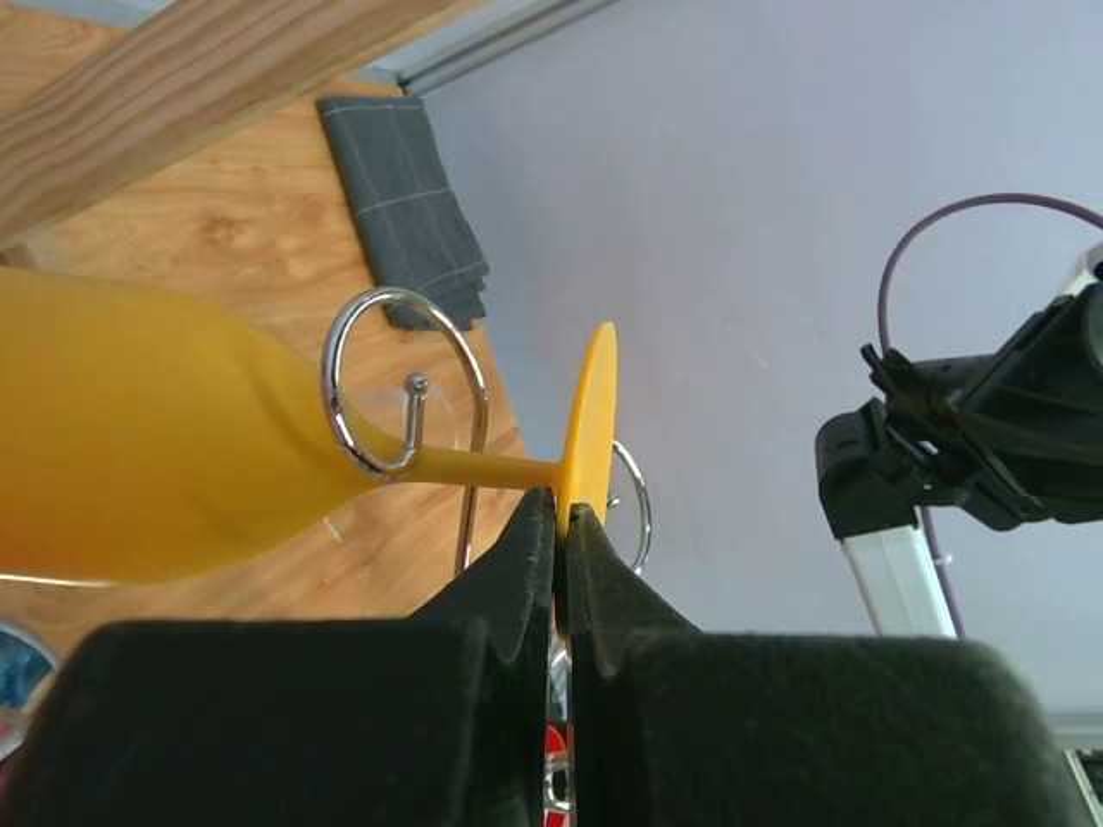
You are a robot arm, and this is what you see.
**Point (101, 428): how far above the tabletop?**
about 0.284 metres

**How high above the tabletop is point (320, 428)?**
about 0.312 metres

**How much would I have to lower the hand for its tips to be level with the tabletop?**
about 0.360 metres

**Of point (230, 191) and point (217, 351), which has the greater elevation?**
point (217, 351)

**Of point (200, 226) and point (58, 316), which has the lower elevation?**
point (200, 226)

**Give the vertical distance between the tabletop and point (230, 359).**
about 0.298 metres

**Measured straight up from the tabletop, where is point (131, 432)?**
about 0.288 metres

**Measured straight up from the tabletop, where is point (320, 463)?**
about 0.312 metres

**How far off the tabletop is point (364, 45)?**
about 0.291 metres

